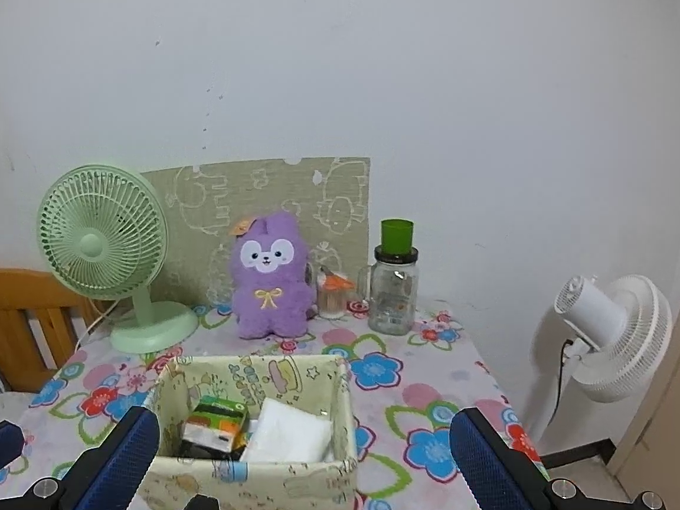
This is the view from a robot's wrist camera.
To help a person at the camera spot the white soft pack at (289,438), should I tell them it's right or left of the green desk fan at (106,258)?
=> Right.
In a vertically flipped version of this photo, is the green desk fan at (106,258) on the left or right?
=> Left.
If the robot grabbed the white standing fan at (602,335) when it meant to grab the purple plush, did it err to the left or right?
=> Right.
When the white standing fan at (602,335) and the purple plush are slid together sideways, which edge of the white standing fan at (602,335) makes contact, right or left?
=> Left.
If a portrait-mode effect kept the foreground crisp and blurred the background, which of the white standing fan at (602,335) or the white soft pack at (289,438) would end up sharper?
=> The white soft pack.
